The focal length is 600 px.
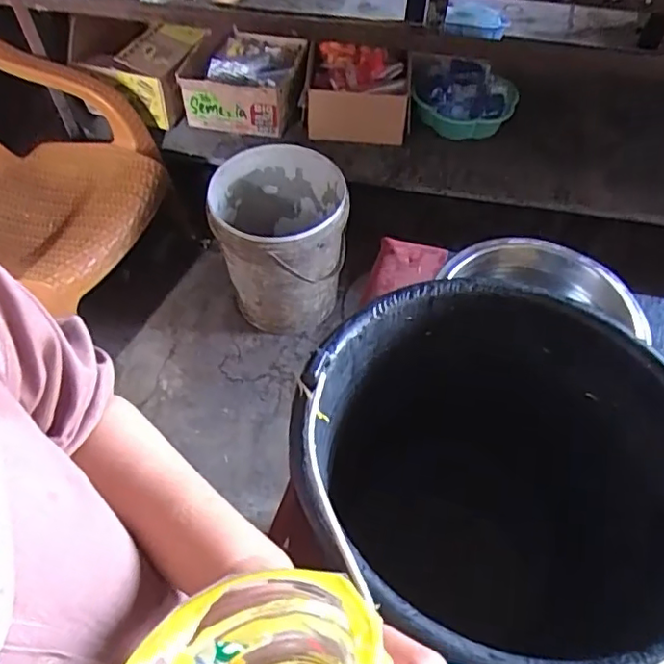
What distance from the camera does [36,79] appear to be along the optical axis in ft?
4.59

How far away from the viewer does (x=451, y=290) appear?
0.45m

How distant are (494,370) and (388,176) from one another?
1.02 metres

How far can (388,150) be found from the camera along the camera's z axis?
1428 millimetres

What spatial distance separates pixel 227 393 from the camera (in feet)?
4.63

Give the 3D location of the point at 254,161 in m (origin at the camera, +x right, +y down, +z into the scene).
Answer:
(-0.181, -0.398, 1.389)

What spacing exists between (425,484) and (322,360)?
0.726 feet

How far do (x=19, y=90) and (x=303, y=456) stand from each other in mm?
1475

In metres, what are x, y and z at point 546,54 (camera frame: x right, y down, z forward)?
(0.473, -0.613, 1.316)

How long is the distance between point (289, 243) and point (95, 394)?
895 mm

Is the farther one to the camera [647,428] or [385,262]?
[385,262]

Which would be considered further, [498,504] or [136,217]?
[136,217]

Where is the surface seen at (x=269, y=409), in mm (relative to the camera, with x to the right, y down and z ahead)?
(-145, 181, 1393)

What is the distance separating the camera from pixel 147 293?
5.256ft

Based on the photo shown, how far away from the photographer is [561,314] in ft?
1.45

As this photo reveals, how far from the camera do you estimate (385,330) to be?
0.45 meters

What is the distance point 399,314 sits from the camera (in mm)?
447

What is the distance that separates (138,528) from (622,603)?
16.11 inches

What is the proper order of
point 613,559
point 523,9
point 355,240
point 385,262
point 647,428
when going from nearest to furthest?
point 647,428 → point 613,559 → point 385,262 → point 355,240 → point 523,9

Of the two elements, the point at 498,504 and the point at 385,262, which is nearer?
the point at 498,504

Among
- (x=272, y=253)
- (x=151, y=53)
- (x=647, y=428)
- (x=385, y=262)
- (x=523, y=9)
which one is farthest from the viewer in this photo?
(x=523, y=9)

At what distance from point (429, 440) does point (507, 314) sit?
0.15m

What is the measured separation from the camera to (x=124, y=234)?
1.30 metres
